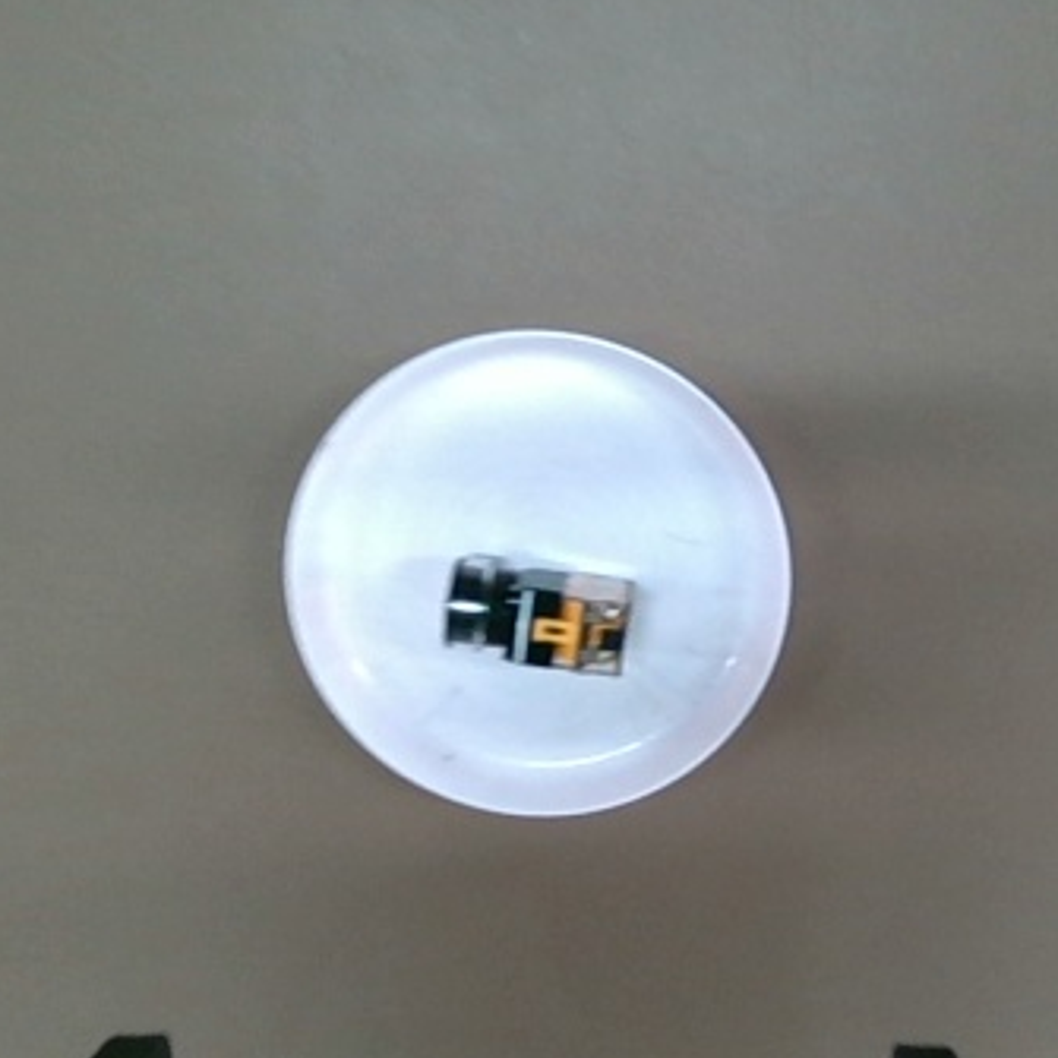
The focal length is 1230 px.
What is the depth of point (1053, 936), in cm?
51.0
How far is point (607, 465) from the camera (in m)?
0.457
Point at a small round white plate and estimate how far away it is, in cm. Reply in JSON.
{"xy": [535, 450], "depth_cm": 45.5}
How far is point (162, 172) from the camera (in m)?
0.428
